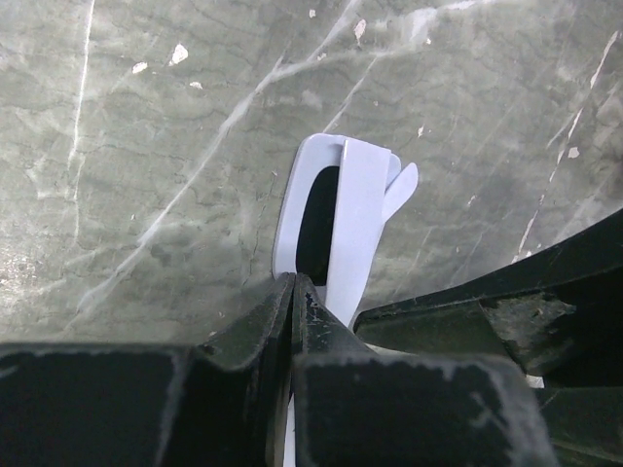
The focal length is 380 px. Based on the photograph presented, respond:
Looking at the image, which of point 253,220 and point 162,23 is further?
point 253,220

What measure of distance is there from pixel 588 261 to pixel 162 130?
0.14 m

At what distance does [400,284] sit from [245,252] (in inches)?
3.09

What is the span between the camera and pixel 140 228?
0.13 meters

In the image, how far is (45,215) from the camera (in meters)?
0.12

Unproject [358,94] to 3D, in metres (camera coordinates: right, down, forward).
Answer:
(0.019, -0.055, 0.149)

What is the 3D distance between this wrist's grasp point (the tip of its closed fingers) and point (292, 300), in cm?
3.6

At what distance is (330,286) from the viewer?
165mm

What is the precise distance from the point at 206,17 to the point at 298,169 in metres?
0.06

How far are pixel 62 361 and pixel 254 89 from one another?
119mm

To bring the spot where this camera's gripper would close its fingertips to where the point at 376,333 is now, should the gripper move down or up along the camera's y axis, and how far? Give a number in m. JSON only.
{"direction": "down", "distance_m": 0.019}

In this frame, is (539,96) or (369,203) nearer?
(369,203)

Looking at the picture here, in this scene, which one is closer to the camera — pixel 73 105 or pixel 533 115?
pixel 73 105

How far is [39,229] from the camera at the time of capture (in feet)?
0.39

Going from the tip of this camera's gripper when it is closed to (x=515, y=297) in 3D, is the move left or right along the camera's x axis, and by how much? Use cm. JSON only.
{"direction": "right", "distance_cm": 6.1}

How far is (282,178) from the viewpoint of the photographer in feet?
0.48

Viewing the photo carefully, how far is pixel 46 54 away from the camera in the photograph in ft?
0.36

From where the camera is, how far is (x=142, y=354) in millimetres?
33

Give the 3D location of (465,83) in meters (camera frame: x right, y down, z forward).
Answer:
(0.069, -0.068, 0.168)

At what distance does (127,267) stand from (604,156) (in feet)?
0.84

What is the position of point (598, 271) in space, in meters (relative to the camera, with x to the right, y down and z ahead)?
(0.078, 0.010, 0.103)

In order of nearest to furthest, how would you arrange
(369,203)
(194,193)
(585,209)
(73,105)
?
(73,105)
(194,193)
(369,203)
(585,209)

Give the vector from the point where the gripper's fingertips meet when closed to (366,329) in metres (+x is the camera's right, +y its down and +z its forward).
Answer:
(0.021, 0.018, 0.000)

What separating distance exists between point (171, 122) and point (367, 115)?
0.07 metres

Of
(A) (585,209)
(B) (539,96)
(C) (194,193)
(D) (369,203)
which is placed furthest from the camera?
(A) (585,209)

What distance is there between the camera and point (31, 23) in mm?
106

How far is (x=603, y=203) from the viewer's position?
0.23m
